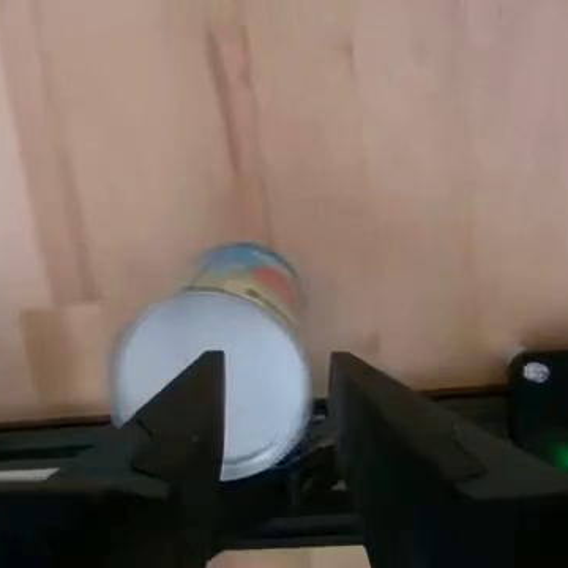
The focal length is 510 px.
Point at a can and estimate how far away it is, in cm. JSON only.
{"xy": [231, 314], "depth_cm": 16.4}
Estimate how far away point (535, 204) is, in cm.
23.5
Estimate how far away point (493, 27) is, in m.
0.222
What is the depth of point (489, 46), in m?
0.223
